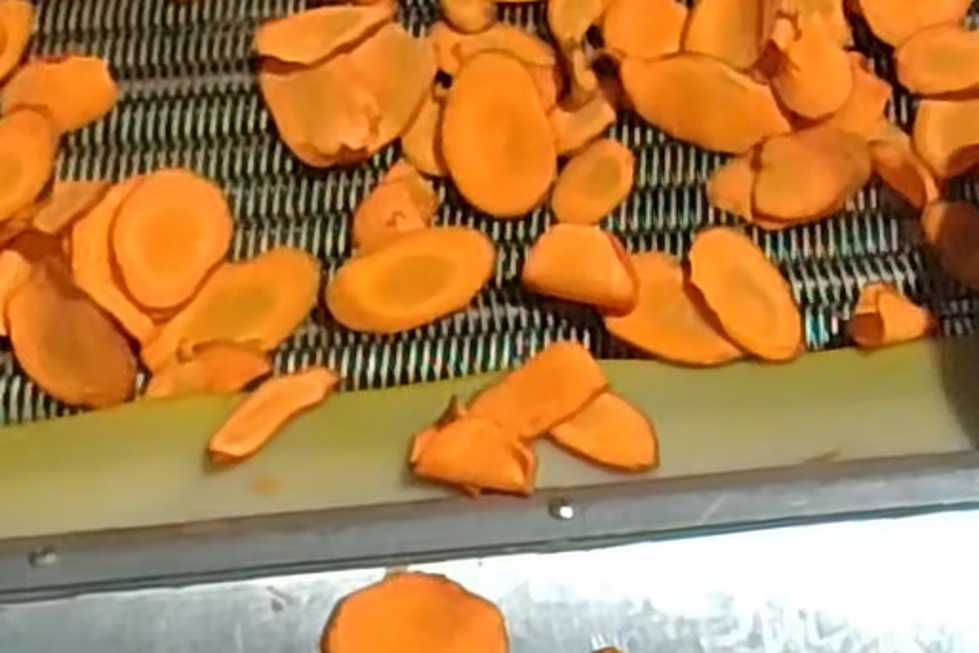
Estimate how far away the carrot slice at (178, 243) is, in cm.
45.7
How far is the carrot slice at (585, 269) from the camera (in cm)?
45.2
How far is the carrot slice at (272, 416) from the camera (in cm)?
41.6
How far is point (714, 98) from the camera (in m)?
0.482
